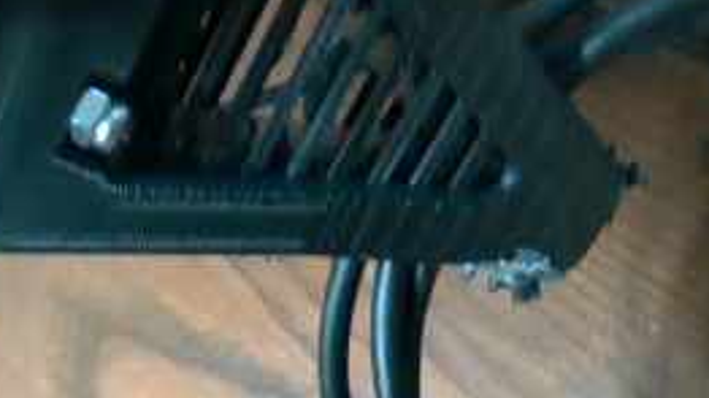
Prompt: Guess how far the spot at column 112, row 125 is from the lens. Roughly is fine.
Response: I'd estimate 9 centimeters.

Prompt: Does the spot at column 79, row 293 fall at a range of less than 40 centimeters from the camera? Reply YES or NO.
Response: YES

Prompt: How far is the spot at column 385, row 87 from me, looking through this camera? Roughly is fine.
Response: Maybe 10 centimeters.

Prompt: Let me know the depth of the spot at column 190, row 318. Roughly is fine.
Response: It's about 24 centimeters away.

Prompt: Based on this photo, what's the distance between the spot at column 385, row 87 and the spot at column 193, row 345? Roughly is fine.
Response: Somewhere around 15 centimeters.

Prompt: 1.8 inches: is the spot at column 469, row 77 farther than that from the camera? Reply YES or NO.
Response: YES

